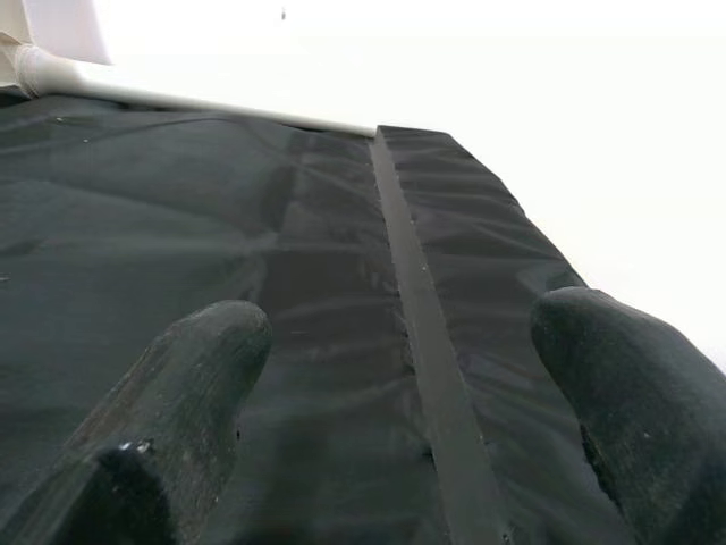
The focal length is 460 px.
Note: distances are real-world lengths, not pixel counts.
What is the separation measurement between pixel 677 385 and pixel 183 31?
1.954ft

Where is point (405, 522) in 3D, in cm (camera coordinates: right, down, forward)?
(1.4, 8.0, 14.4)

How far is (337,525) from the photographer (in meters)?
0.140

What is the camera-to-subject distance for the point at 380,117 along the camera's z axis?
1.889 feet

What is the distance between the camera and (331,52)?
0.538 meters

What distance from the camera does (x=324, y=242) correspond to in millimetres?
282

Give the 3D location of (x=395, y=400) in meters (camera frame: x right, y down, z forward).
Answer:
(0.013, 0.054, 0.187)

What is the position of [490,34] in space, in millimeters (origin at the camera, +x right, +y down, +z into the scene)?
(150, -273, 533)

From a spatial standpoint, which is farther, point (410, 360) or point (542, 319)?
point (410, 360)

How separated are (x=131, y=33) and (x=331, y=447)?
0.548m

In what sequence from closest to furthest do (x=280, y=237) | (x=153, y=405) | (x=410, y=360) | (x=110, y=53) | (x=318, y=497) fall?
1. (x=153, y=405)
2. (x=318, y=497)
3. (x=410, y=360)
4. (x=280, y=237)
5. (x=110, y=53)

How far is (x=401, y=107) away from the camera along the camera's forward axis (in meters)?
0.570

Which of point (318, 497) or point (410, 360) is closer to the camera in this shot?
point (318, 497)

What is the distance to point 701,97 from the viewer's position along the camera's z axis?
0.569 meters

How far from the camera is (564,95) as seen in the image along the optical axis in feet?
1.859

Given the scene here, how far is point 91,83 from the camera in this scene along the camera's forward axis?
48.7 centimetres

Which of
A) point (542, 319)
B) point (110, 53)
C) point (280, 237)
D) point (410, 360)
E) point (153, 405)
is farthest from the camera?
point (110, 53)

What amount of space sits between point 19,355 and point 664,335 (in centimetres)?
20.5

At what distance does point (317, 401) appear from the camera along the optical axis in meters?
0.180

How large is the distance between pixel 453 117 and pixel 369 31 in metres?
0.144

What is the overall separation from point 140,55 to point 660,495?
0.621 metres

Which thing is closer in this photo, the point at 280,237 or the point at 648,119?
the point at 280,237
